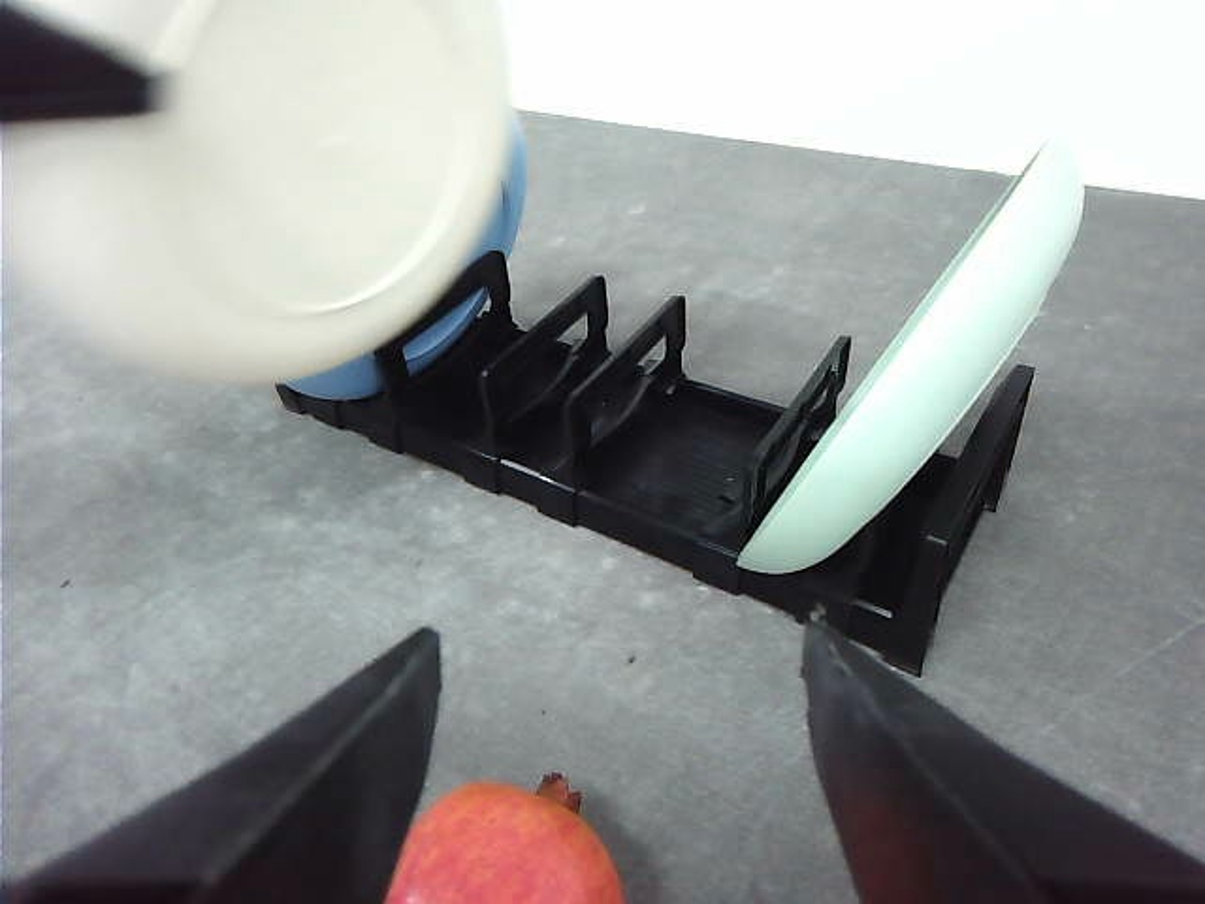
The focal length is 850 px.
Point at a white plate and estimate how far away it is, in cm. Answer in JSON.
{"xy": [955, 339], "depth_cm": 24.7}
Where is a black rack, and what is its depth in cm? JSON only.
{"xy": [637, 452], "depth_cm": 45.9}
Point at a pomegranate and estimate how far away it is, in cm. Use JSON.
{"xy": [496, 842], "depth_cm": 24.3}
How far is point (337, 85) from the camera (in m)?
0.275
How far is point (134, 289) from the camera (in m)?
0.261
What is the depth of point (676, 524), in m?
0.396
